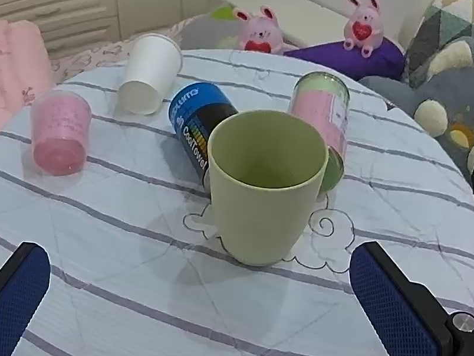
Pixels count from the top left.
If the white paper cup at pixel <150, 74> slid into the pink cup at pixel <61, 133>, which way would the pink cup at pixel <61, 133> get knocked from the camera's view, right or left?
left
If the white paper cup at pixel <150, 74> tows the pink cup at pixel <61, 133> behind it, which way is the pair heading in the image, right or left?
right
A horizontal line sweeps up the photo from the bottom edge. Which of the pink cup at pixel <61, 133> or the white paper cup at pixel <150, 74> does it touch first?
the pink cup
